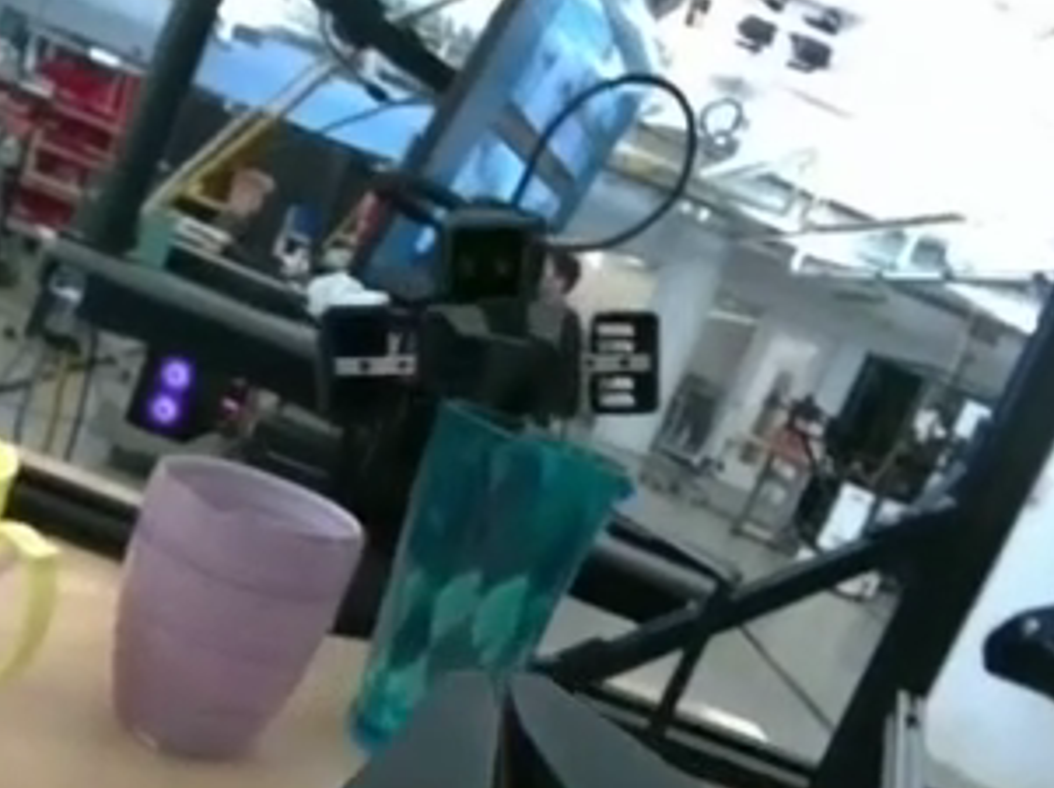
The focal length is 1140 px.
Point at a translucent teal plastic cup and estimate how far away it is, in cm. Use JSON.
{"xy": [512, 499], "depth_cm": 49.3}
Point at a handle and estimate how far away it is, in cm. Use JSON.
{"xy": [29, 635], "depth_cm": 38.0}
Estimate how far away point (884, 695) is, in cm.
77.5
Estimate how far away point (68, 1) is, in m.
4.721
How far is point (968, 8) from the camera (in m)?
4.464
